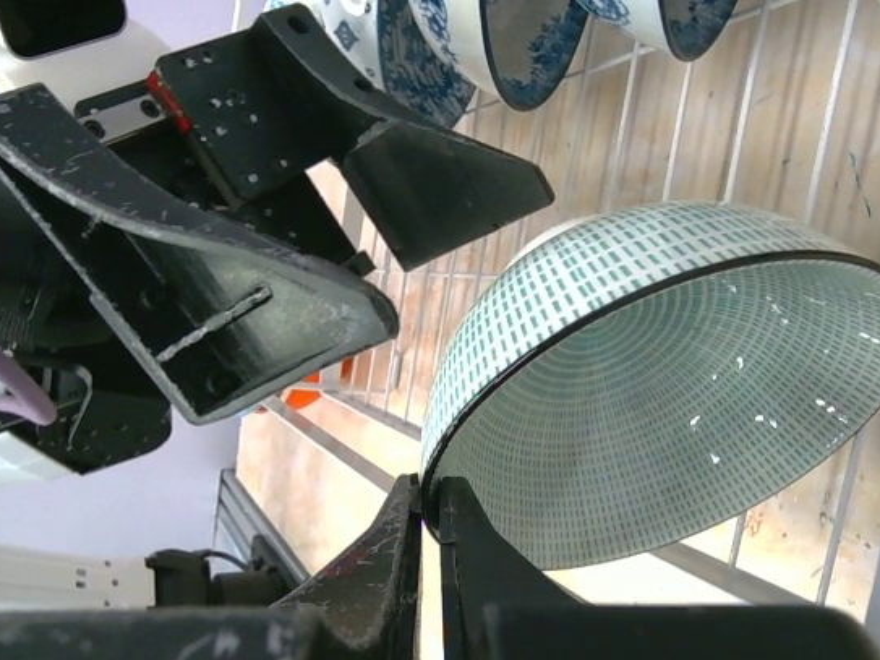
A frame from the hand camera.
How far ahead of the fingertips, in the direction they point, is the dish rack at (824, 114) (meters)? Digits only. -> 0.133
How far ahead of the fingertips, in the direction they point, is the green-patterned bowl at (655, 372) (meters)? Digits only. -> 0.041
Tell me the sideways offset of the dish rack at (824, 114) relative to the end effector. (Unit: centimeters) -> right 13.2
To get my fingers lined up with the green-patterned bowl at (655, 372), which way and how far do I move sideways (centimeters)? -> right 6.1
